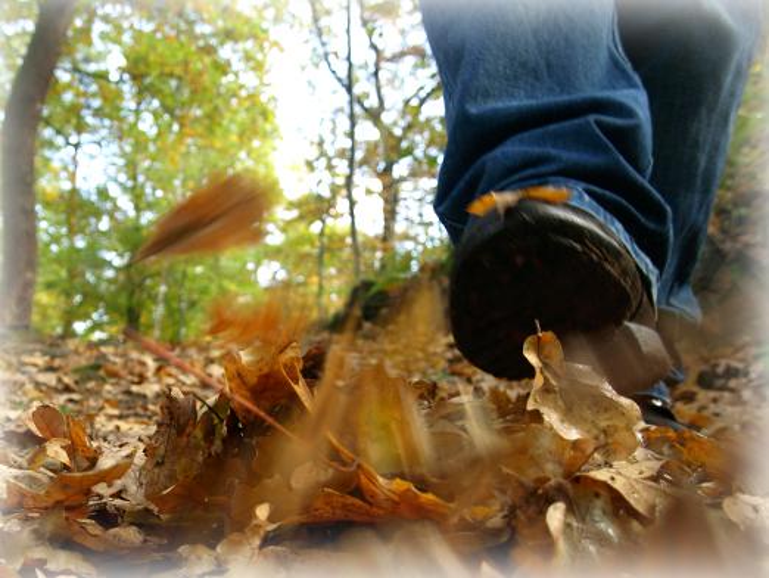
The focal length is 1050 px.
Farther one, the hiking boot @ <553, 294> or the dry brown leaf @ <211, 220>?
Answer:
hiking boot
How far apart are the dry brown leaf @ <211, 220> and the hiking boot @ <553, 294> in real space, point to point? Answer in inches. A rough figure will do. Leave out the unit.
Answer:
9
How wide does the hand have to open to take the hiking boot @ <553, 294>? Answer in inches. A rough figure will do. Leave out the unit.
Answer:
4
